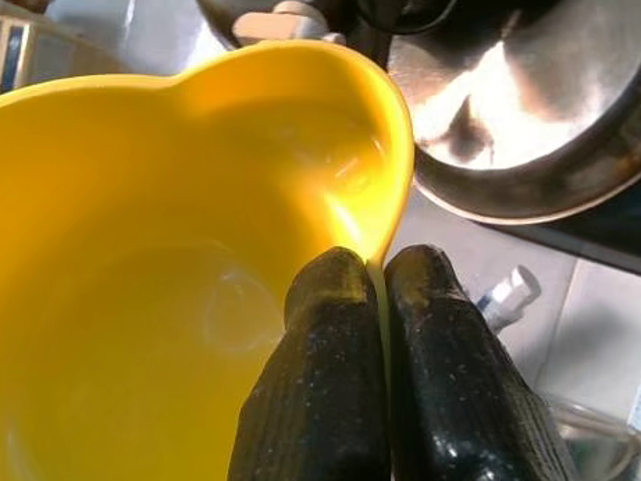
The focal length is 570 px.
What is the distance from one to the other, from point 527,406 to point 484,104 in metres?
0.421

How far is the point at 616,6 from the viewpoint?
1.277 ft

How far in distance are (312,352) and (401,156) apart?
0.052m

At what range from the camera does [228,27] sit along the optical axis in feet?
1.709

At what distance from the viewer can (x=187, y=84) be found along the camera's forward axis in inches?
4.59

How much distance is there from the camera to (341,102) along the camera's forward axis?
0.399 feet

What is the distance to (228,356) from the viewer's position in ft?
0.470

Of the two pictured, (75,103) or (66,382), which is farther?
(66,382)

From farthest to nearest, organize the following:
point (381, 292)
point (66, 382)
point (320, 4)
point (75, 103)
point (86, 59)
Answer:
1. point (86, 59)
2. point (320, 4)
3. point (66, 382)
4. point (75, 103)
5. point (381, 292)

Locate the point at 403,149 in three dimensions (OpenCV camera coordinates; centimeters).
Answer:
(1.6, -1.7, 10.5)

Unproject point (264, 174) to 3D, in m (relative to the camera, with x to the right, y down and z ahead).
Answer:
(-0.014, -0.016, 0.138)

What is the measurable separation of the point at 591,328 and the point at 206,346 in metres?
0.431

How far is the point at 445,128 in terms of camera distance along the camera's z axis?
1.537ft

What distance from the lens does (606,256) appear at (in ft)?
1.523

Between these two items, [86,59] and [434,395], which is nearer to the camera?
[434,395]

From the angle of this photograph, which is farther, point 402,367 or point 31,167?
point 31,167

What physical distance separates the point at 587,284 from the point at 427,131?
0.193 meters

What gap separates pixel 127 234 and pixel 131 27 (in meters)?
0.649

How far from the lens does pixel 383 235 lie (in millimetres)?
99

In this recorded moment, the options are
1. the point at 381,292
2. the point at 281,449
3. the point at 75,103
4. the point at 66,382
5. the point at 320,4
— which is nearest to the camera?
the point at 281,449

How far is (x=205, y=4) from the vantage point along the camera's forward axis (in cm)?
52.5

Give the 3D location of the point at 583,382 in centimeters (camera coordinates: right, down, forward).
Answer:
(22.8, 12.4, 48.2)
